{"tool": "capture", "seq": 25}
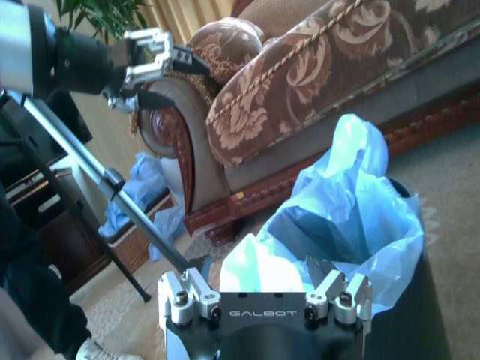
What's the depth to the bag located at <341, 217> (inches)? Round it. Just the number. 15
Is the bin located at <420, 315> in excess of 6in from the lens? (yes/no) Yes
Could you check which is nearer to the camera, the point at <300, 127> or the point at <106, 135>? point at <300, 127>
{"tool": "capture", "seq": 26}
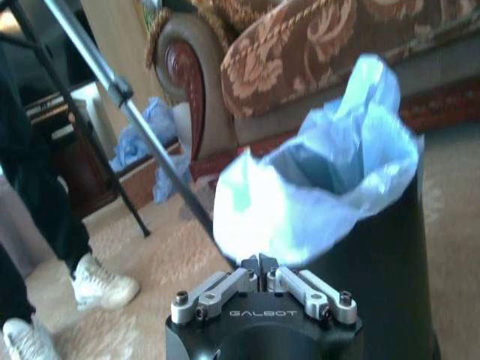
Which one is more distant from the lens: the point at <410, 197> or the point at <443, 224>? point at <443, 224>
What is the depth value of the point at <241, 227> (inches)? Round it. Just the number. 12
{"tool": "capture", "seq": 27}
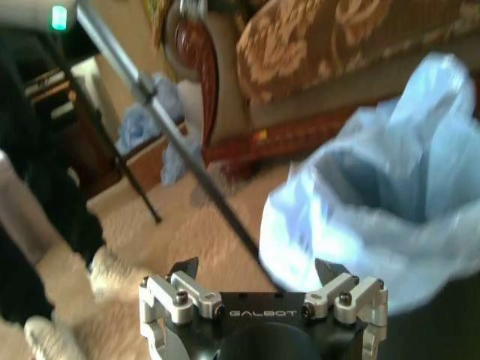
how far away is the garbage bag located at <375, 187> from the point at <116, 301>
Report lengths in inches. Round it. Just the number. 32
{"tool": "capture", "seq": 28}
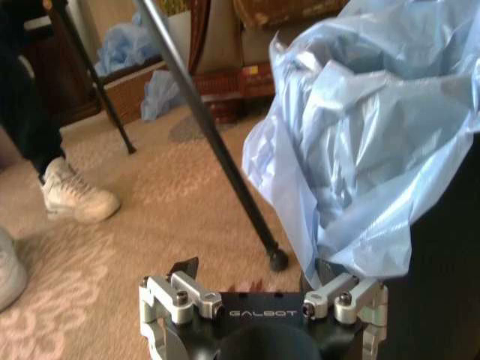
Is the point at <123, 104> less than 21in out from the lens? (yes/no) No
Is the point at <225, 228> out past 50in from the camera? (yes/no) No
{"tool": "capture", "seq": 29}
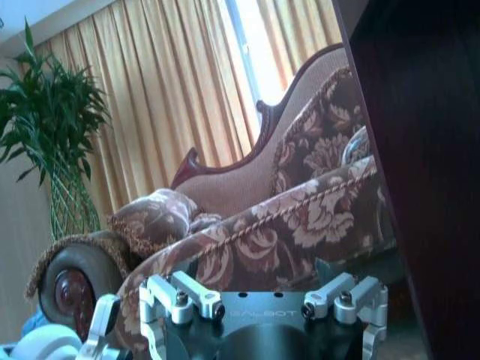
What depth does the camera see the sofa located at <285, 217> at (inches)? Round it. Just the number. 30
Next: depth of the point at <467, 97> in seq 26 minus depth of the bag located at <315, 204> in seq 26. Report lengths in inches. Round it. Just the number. 16
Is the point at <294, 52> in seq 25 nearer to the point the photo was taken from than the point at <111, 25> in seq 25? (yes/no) Yes
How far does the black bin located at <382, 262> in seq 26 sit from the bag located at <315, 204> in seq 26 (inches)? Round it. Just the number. 4
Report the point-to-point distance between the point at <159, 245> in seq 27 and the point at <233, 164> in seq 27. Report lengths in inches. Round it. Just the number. 15
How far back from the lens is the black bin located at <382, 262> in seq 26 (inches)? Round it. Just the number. 10
